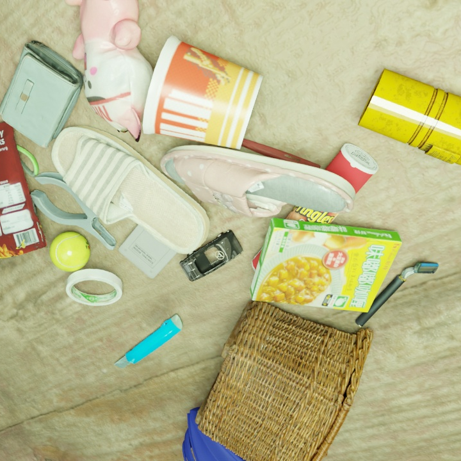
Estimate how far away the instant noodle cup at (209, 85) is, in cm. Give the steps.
Opposite edges: (151, 80), (252, 112)
True size ≈ 13.3 cm
Size in the image = √((252 − 151)² + (112 − 80)²) = 106 px
Focal length ≈ 590 px
Distance from the camera = focal length × true size / size in the image = 590 × 13.3 / 106 = 74.0 cm
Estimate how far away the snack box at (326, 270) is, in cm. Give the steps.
Opposite edges: (260, 258), (388, 271)
True size ≈ 17.3 cm
Size in the image = √((388 − 260)² + (271 − 258)²) = 129 px
Distance from the camera = focal length × true size / size in the image = 590 × 17.3 / 129 = 79.1 cm
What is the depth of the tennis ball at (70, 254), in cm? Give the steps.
Opposite edges: (49, 251), (90, 251)
True size ≈ 6.7 cm
Size in the image = 90 − 49 = 41 px
Distance from the camera = focal length × true size / size in the image = 590 × 6.7 / 41 = 96.4 cm
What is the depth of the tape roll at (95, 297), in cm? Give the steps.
Opposite edges: (65, 287), (122, 287)
True size ≈ 9.4 cm
Size in the image = 122 − 65 = 57 px
Distance from the camera = focal length × true size / size in the image = 590 × 9.4 / 57 = 97.3 cm
